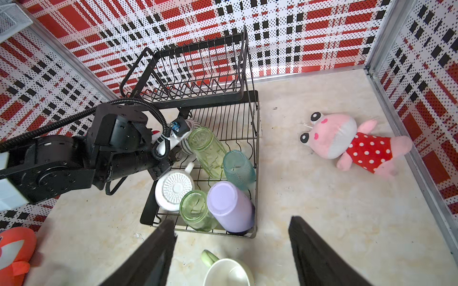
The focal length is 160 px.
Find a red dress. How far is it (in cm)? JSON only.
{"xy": [370, 151], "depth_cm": 36.0}
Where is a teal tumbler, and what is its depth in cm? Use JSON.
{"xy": [238, 168], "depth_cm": 35.4}
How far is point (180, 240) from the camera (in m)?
0.418
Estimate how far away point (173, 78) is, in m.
0.777
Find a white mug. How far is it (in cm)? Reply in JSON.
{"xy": [173, 191], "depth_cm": 38.8}
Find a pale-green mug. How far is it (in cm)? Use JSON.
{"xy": [228, 272], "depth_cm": 33.3}
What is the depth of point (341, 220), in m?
0.359
